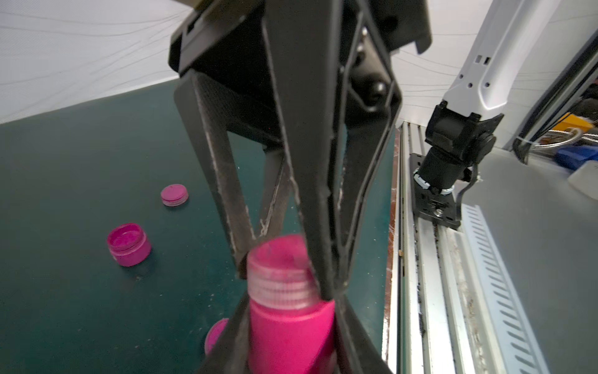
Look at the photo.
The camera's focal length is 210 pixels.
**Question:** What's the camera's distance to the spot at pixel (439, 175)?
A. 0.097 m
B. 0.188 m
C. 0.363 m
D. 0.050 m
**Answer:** C

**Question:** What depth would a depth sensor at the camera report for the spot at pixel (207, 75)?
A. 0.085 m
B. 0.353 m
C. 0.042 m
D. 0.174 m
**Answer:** A

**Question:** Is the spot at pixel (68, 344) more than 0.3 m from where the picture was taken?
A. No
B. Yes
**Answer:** A

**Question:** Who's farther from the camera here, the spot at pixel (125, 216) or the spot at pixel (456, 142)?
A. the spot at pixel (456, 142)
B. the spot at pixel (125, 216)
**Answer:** A

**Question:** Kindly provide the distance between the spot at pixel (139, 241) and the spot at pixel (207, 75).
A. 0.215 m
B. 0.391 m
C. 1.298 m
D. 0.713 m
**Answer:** A

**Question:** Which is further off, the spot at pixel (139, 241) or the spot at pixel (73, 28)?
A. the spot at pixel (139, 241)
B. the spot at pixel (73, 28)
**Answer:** B

